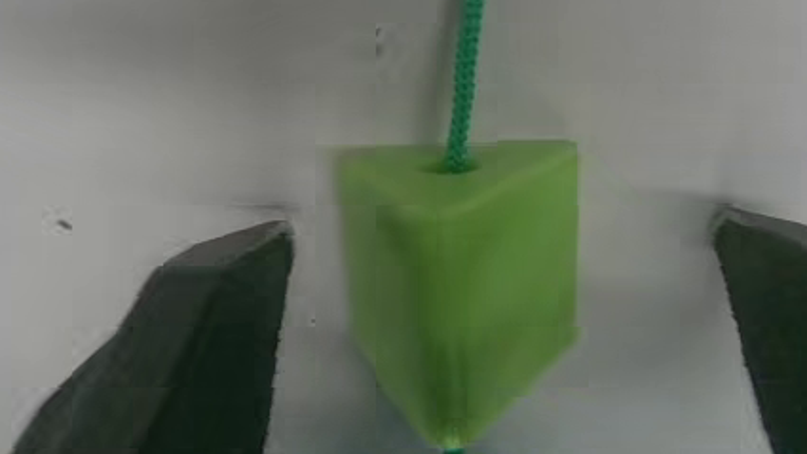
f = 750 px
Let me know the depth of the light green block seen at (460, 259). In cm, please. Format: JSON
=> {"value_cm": 8.1}
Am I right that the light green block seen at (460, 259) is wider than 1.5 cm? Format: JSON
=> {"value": true}
